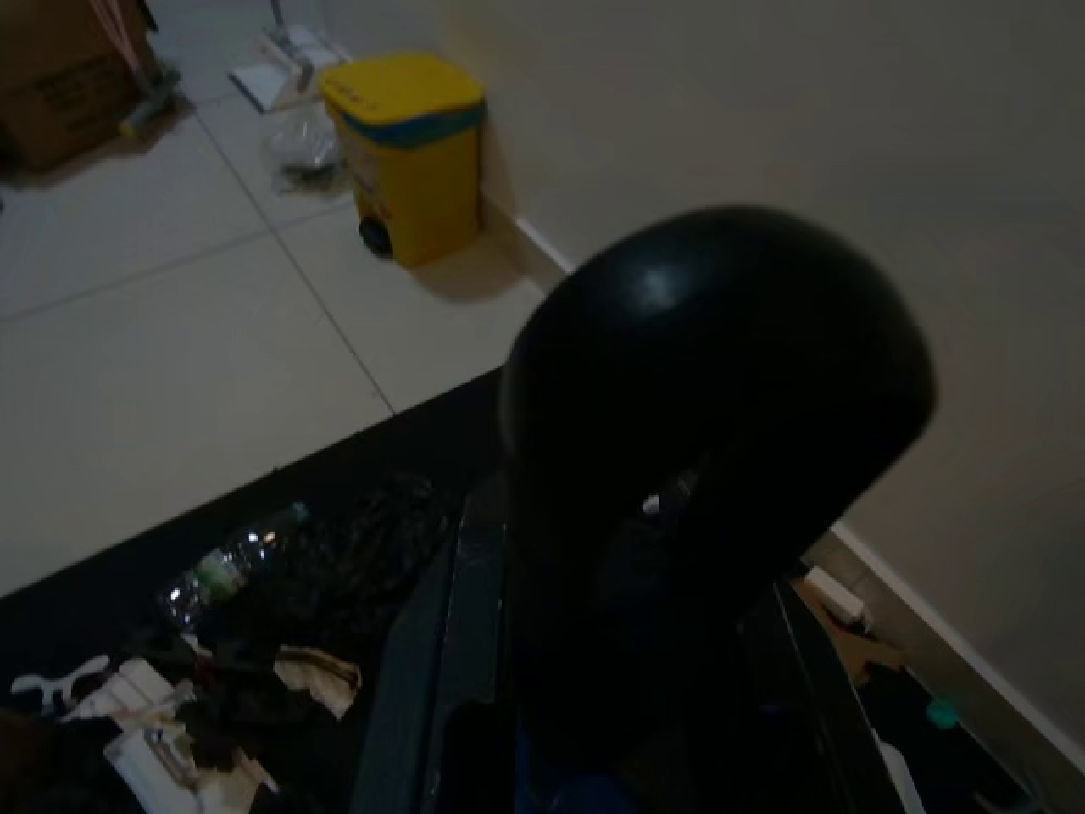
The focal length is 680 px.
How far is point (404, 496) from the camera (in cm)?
78.1
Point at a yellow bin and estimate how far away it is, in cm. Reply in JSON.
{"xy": [402, 153], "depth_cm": 105.1}
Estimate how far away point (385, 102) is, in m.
1.02
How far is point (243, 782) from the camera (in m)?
0.69
